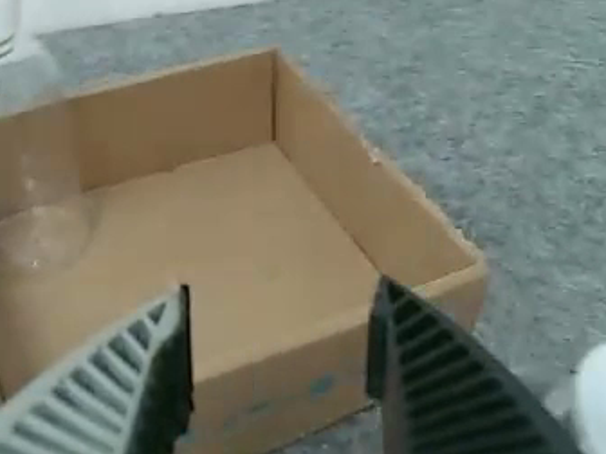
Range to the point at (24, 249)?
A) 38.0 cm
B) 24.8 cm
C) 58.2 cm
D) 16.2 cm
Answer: A
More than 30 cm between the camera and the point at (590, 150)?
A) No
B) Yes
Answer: B
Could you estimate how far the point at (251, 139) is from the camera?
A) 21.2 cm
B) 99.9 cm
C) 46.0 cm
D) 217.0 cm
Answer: C
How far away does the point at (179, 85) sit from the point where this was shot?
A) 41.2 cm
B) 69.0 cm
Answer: A
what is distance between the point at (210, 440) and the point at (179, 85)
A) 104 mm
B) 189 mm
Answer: B
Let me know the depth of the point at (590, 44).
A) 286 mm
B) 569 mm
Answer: B
